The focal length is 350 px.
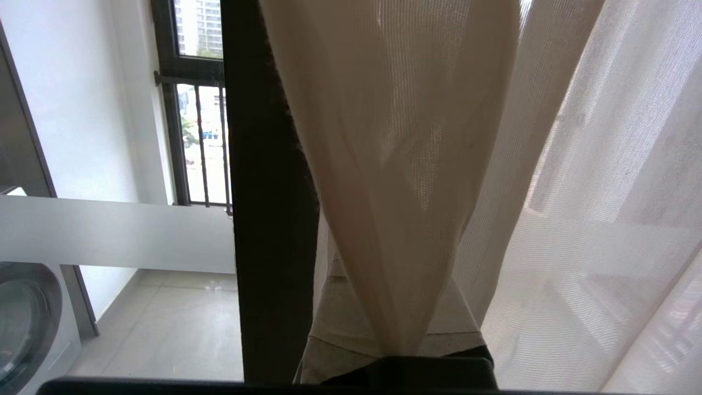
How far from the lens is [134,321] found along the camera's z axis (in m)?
1.696

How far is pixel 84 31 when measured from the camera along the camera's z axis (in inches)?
54.00

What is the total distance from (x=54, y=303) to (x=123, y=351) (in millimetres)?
423

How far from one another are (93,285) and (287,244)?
5.369 ft

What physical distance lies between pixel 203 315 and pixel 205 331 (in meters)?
0.105

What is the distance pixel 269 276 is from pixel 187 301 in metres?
1.758

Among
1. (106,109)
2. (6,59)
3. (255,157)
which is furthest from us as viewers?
(106,109)

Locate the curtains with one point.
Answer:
[395, 136]

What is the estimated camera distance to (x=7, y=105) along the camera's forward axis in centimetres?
110.4

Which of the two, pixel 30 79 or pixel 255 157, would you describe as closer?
pixel 255 157

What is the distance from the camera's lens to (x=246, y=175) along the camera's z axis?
29.8cm

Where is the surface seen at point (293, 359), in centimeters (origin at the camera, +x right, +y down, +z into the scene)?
(-7.2, 17.5, 39.7)

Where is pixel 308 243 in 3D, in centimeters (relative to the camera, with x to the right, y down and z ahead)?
(-4.7, 4.0, 34.3)

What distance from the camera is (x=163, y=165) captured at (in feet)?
6.032

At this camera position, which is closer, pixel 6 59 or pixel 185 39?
pixel 6 59

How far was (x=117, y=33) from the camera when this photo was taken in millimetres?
1561

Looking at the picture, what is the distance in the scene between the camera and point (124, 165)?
1.710 metres

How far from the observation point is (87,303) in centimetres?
147.6
